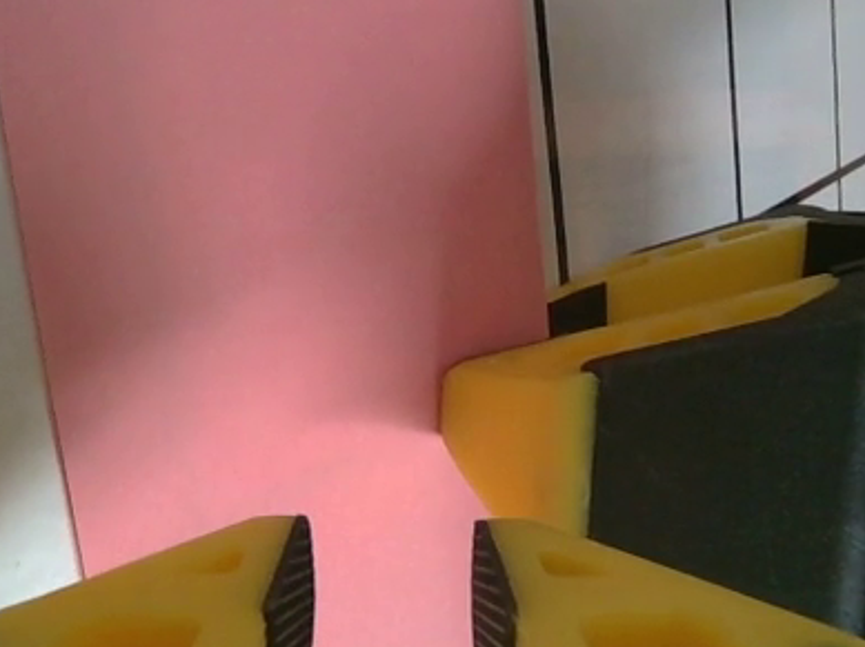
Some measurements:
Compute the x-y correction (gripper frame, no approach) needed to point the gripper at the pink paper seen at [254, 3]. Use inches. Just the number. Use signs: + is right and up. [-0.8, 1.8]
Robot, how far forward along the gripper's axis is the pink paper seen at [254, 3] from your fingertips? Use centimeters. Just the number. 5.8
